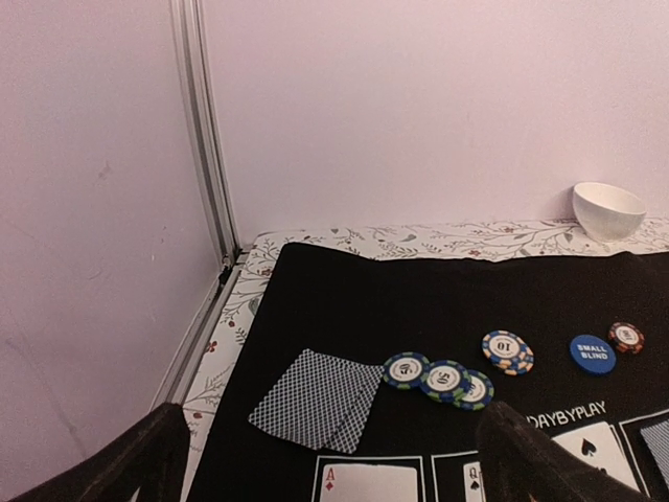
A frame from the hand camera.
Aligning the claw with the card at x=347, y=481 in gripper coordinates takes 1 cm right and 13 cm down.
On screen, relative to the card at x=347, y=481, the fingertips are higher.
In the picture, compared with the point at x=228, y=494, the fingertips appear higher.
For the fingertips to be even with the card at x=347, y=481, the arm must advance 5 cm.
